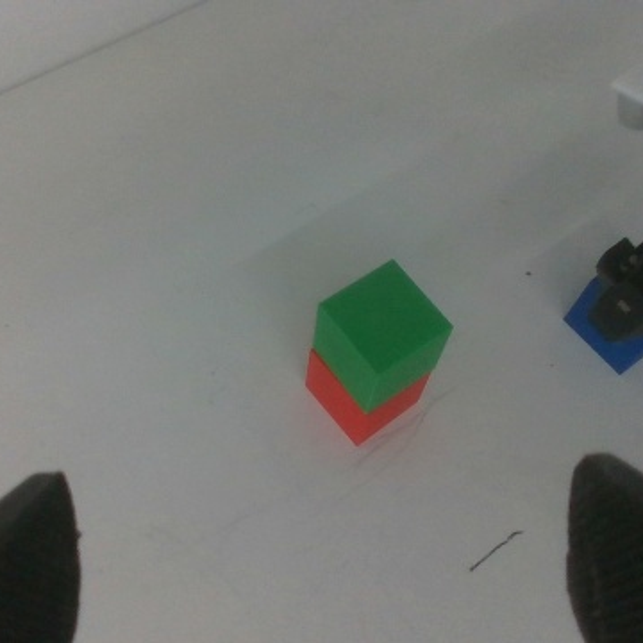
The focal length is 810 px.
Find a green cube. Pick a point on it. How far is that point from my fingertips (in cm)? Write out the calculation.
Where the fingertips would meet: pixel (328, 532), depth: about 11.9 cm
Green cube: pixel (383, 331), depth: about 39.0 cm
Ahead = object depth - fingertip depth = 39.0 - 11.9 = 27.1 cm
Right of the fingertips: about 3.6 cm
Down from the fingertips: about -2.7 cm
Total distance = sqrt(ahead^2 + right^2 + down^2) = sqrt(27.1^2 + 3.6^2 + (-2.7)^2) = 27.5 cm
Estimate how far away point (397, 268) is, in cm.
40.6
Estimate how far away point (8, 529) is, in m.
0.098
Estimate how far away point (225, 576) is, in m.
0.446
